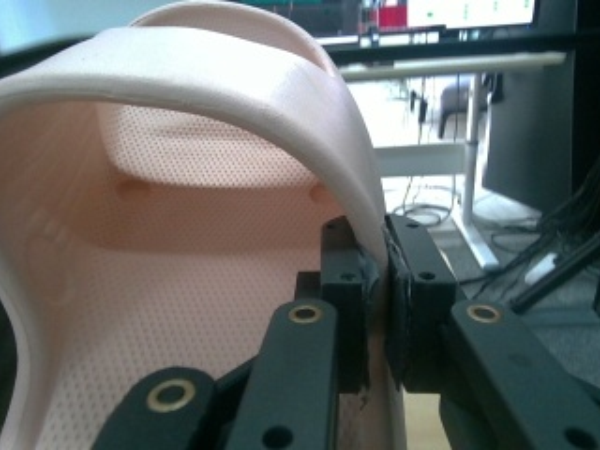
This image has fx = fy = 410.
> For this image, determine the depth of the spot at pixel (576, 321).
Depth: 1163 mm.
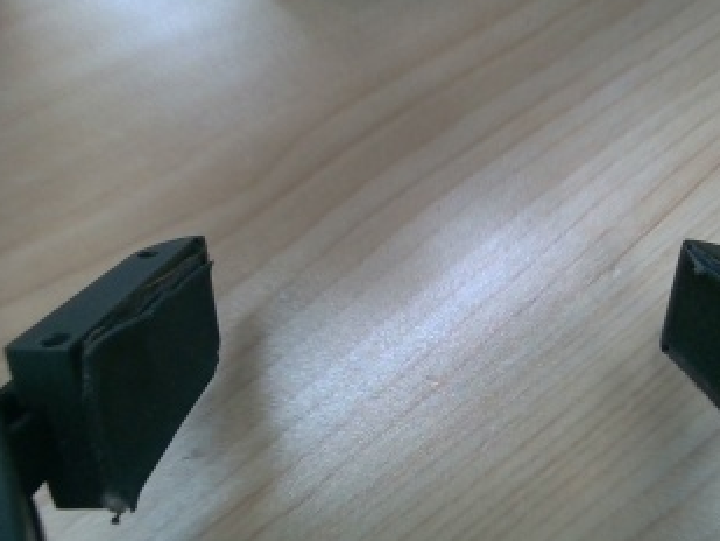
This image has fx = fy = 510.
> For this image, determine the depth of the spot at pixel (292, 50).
Depth: 150 mm.
